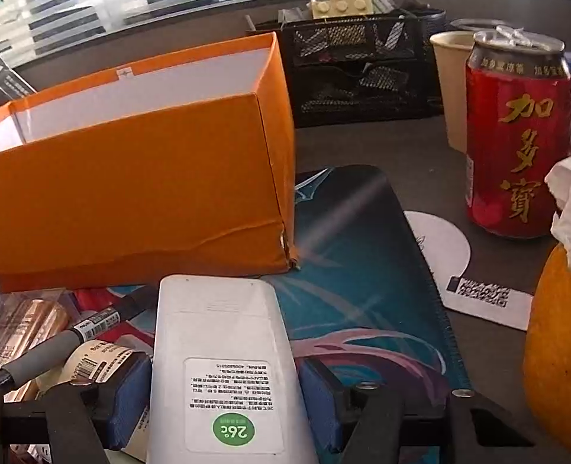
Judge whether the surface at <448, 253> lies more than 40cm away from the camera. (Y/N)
N
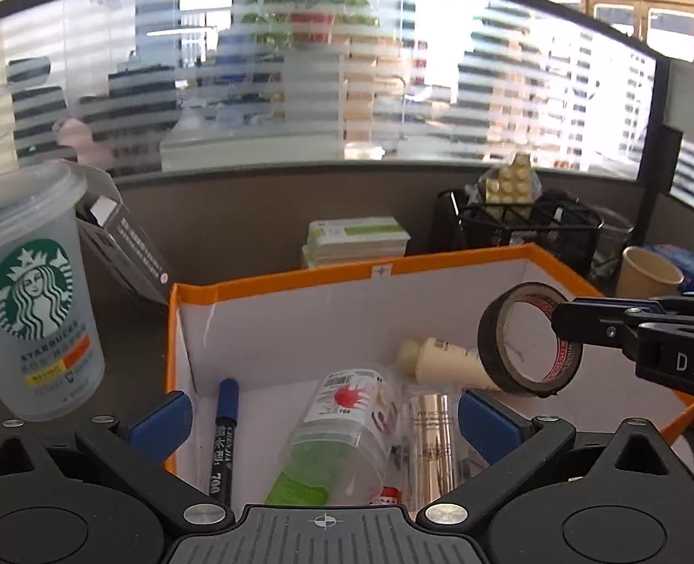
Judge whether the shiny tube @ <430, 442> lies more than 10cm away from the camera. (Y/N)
Y
